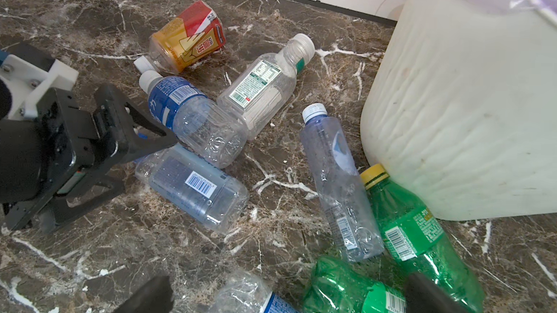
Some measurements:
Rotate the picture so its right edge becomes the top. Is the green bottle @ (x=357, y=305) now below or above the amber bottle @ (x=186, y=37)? above
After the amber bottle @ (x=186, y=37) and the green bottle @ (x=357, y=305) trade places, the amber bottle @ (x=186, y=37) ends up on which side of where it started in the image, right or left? right
